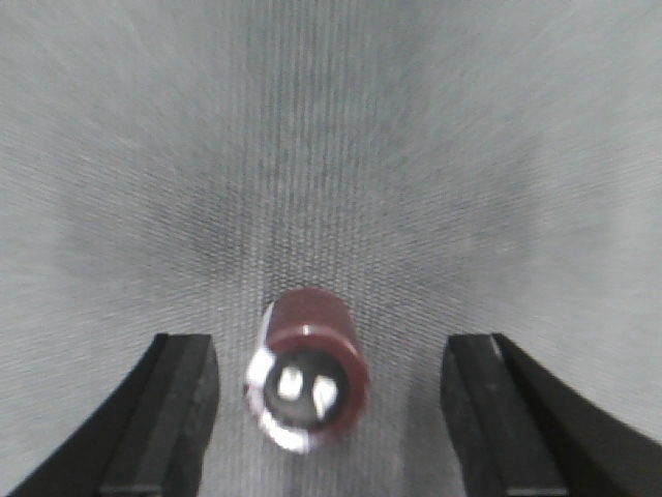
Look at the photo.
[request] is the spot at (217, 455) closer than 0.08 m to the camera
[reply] Nope.
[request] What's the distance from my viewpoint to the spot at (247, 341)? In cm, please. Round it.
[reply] Depth: 16 cm.
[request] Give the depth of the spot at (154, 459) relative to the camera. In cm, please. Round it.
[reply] 7 cm, roughly.
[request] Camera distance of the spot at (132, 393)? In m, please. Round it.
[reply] Estimated at 0.09 m.
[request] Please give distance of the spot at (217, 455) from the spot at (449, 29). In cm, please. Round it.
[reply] They're about 15 cm apart.
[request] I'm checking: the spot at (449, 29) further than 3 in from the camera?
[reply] Yep.
